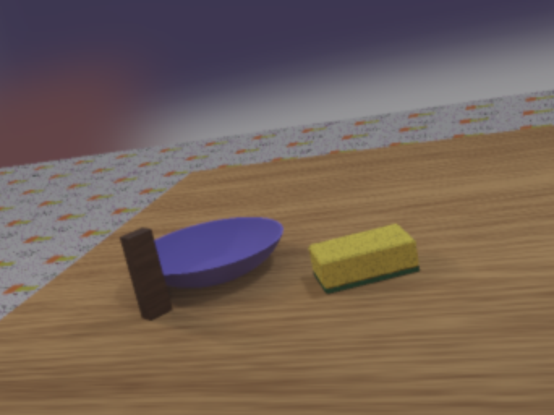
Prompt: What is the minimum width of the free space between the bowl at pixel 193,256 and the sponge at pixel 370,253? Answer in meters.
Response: 0.05

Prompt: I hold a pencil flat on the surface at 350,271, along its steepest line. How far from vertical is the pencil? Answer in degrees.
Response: 1

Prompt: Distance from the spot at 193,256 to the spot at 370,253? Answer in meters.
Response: 0.27

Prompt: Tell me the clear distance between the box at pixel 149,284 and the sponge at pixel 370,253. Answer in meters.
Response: 0.16

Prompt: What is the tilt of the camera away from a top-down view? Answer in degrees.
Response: 74

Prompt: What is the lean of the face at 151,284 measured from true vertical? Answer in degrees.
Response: 0

